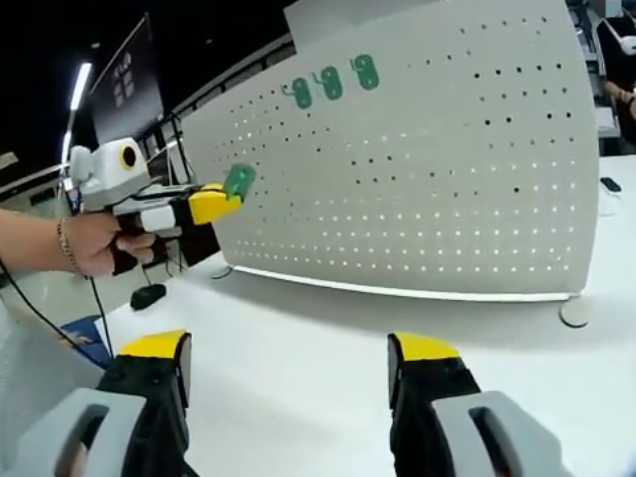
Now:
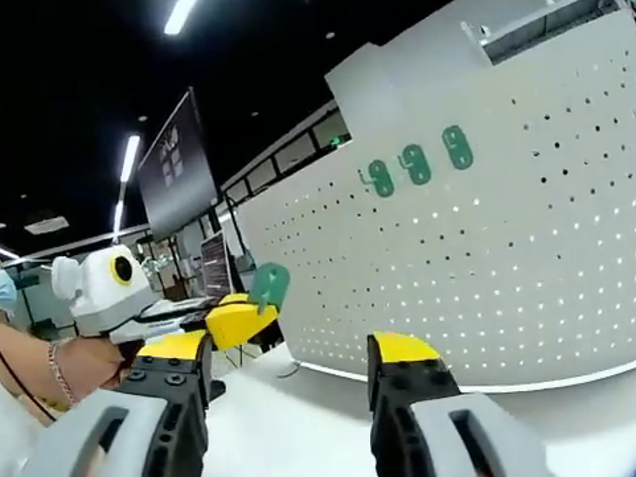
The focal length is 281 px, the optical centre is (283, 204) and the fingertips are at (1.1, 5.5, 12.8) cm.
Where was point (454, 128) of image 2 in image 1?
[365, 56]
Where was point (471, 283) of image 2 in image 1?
[394, 203]
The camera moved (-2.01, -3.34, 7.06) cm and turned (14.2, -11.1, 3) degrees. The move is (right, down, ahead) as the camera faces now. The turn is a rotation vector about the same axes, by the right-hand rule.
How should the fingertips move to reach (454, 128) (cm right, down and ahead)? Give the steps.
Same point in image 1: (365, 56)
Lens distortion: too large to triangulate
Estimated depth ≈ 23.9 cm
Right of the camera ≈ 17.3 cm
Down from the camera ≈ -7.7 cm
From the fingertips = (right, down, depth) - fingertips = (17.3, -7.7, 23.9) - (1.1, 5.5, 12.8) = (16.2, -13.2, 11.1) cm
Between the fingers? no
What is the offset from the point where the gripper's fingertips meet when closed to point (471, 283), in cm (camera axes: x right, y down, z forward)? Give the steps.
Same point in image 1: (394, 203)
Lens distortion: too large to triangulate
Estimated depth ≈ 25.1 cm
Right of the camera ≈ 20.7 cm
Down from the camera ≈ 8.7 cm
From the fingertips = (right, down, depth) - fingertips = (20.7, 8.7, 25.1) - (1.1, 5.5, 12.8) = (19.6, 3.2, 12.3) cm
Between the fingers? no
